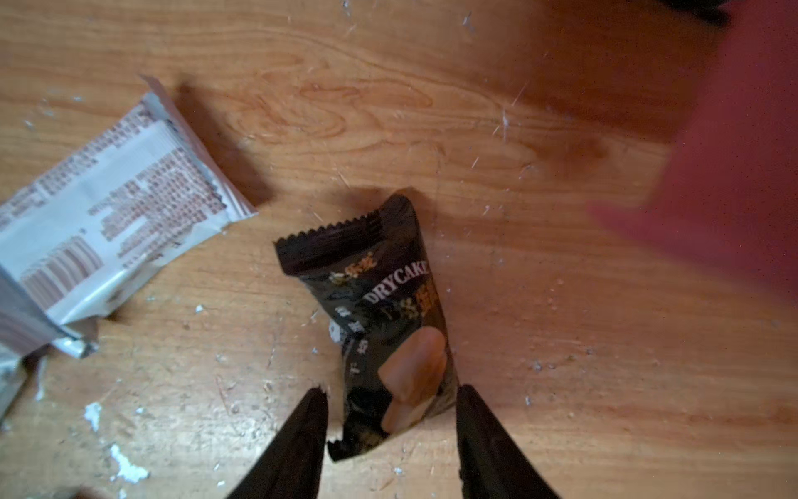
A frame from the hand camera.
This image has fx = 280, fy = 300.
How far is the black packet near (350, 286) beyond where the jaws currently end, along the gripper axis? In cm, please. Estimated 1.3 cm.
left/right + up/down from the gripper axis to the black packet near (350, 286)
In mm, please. Move the gripper 14 mm to the left and 36 mm up.
